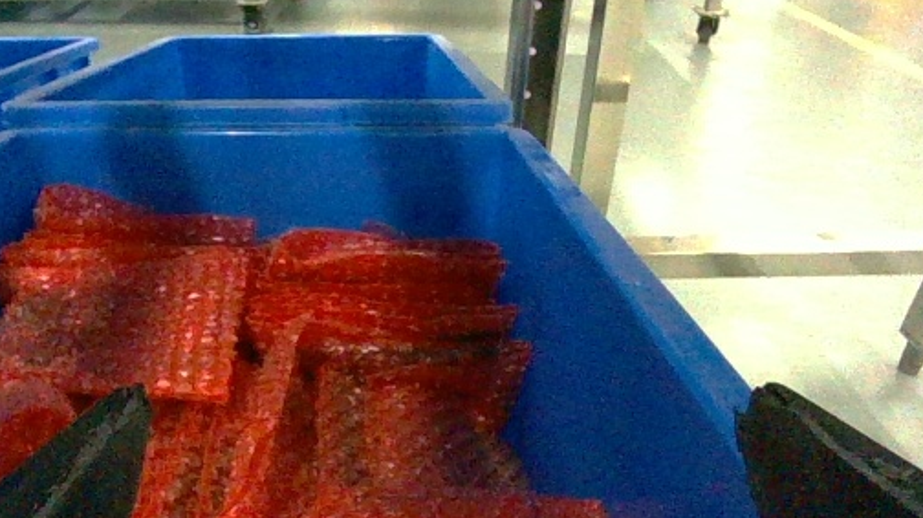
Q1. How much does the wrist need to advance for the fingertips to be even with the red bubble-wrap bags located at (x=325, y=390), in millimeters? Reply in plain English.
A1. Along the gripper's pointing direction, the red bubble-wrap bags located at (x=325, y=390) lies ahead of the fingertips by 207 millimeters.

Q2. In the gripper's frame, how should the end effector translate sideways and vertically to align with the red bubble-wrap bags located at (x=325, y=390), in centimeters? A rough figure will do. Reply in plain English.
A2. The sideways and vertical offset from the gripper's axis to the red bubble-wrap bags located at (x=325, y=390) is 4 centimeters left and 18 centimeters down.

